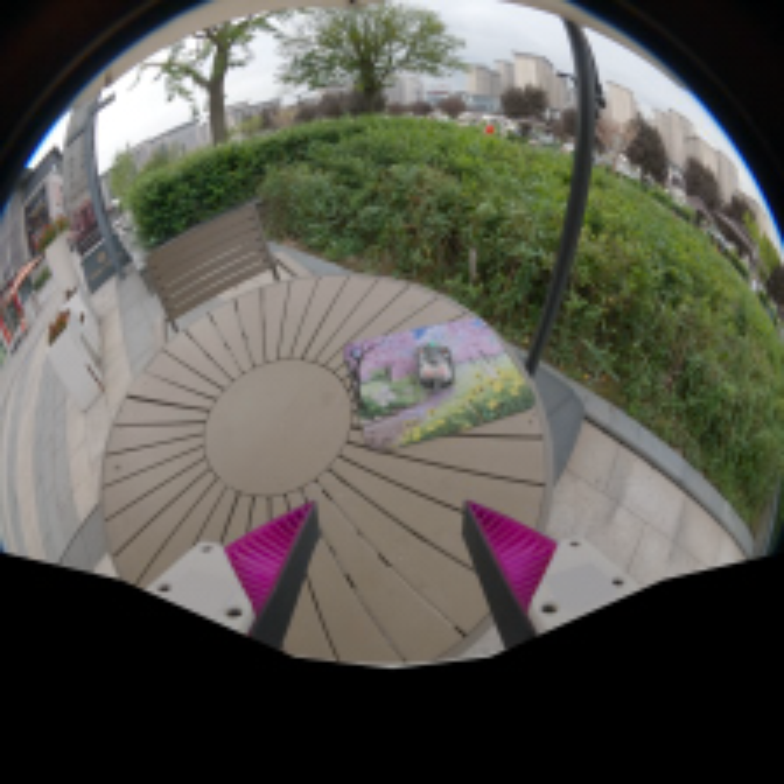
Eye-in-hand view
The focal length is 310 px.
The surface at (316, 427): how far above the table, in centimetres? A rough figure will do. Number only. 0
